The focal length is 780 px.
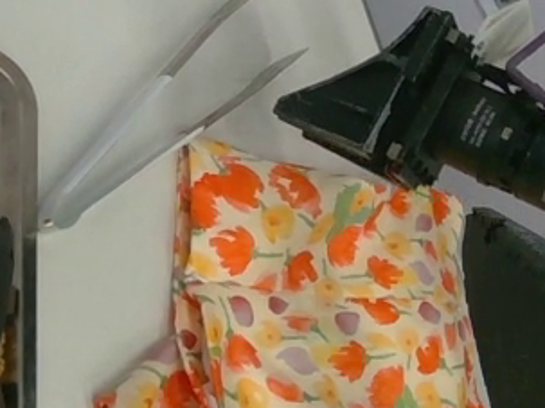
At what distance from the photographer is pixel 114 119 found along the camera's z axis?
513 mm

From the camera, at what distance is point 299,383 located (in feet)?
1.830

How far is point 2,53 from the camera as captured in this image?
0.462 metres

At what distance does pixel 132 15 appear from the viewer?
548 mm

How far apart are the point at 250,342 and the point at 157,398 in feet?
0.305

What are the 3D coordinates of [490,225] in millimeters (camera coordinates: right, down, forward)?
(37, 3, 134)

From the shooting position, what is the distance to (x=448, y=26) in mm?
473

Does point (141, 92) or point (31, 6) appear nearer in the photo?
point (31, 6)

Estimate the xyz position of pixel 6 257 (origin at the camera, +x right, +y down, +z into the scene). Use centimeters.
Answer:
(-5.0, 1.0, 14.6)

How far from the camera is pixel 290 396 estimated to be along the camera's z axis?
544mm

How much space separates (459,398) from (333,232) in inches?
7.75

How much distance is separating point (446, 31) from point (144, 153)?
0.701 feet

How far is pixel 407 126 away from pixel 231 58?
0.196 metres

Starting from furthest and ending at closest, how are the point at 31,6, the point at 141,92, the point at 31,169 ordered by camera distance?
the point at 141,92, the point at 31,6, the point at 31,169

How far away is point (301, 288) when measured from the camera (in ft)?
1.943

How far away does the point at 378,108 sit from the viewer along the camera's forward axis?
1.565 feet

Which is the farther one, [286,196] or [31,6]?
[286,196]

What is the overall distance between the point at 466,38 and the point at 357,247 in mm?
225

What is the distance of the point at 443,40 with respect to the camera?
47.2 centimetres

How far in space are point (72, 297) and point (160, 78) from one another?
0.171 meters

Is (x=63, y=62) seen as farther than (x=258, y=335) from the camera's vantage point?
No

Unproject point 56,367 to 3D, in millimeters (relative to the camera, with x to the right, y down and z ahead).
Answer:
(-121, 91, 441)

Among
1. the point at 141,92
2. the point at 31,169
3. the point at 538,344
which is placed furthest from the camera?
the point at 141,92
